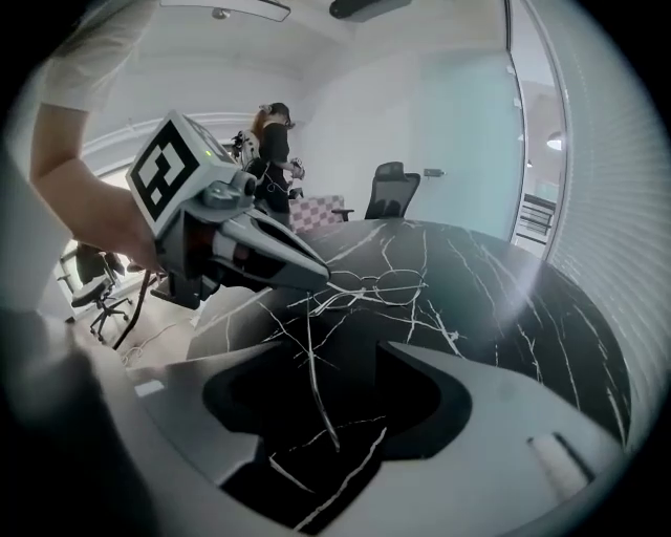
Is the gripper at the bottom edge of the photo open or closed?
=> It is open.
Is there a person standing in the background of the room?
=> Yes, a person is standing in the background.
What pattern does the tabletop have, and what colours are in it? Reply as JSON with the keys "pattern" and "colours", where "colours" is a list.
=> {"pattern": "marble-like veins", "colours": ["black", "white"]}
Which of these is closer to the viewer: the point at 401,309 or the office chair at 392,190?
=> The closer one is the point at 401,309.
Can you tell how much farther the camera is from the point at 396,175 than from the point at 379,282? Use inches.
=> 40.9 inches behind.
